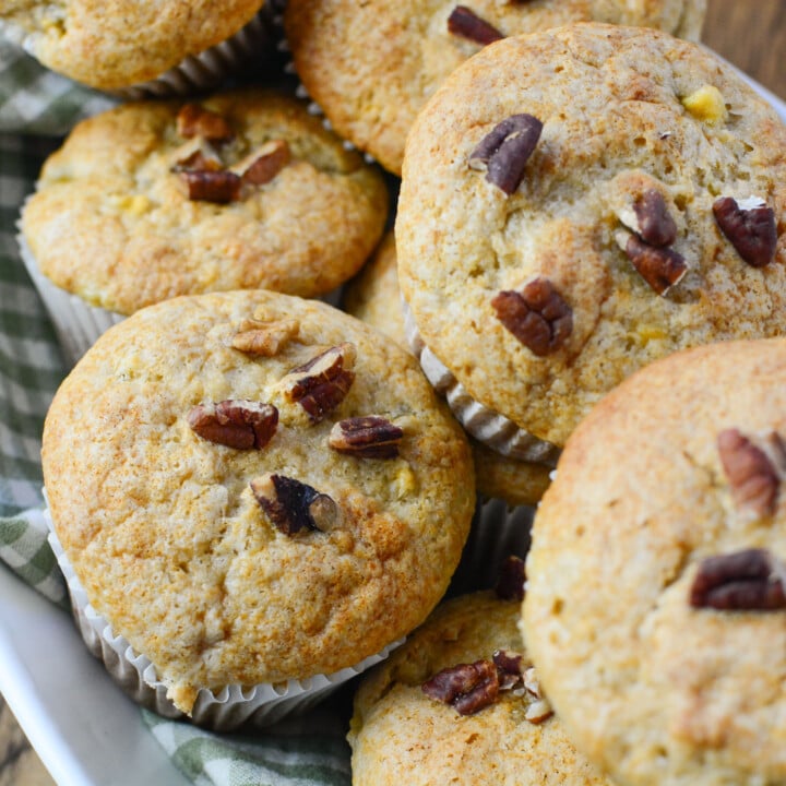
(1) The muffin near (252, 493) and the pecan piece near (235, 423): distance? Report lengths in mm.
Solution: 12 mm
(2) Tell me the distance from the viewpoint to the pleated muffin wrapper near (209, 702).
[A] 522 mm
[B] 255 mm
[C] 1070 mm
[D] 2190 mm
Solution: B
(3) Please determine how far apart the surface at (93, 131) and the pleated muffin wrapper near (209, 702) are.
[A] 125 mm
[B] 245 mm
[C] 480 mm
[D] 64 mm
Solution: A
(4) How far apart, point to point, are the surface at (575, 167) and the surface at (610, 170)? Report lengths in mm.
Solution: 6 mm
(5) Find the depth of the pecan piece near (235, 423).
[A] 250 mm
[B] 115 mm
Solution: A
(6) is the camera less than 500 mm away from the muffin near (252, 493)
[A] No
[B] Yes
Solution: B
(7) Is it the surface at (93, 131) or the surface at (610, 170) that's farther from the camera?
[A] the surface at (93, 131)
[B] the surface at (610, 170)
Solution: A
